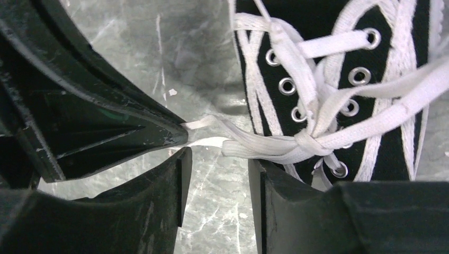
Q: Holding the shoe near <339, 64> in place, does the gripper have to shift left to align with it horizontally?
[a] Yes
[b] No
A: b
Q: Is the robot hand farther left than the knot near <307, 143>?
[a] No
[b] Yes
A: b
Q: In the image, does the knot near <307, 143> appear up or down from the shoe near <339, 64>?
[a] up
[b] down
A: b
